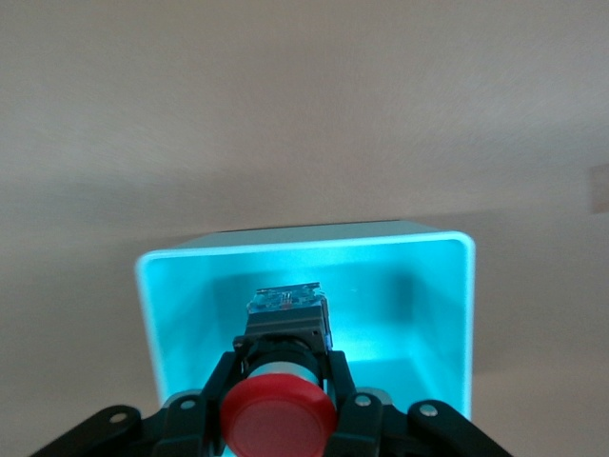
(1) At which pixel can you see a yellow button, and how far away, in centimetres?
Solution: No yellow button in view
